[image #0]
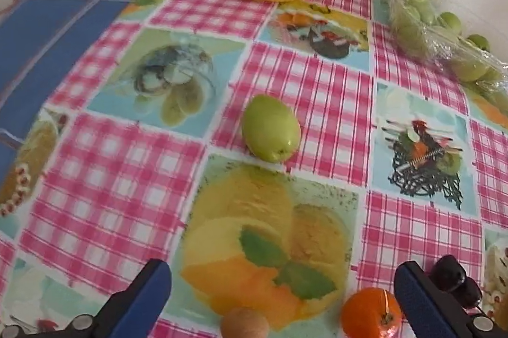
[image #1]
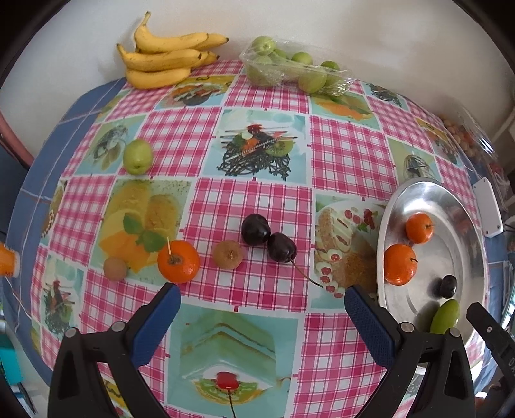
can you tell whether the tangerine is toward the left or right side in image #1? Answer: left
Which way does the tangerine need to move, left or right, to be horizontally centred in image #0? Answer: left
